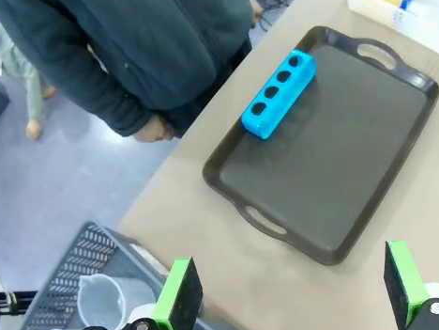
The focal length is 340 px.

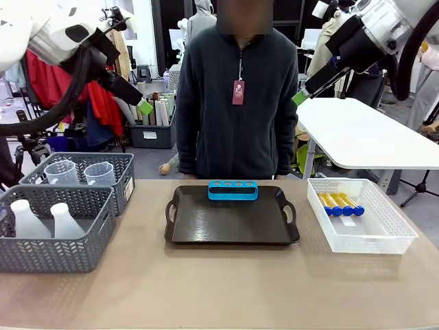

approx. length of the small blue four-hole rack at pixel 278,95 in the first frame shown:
0.178 m
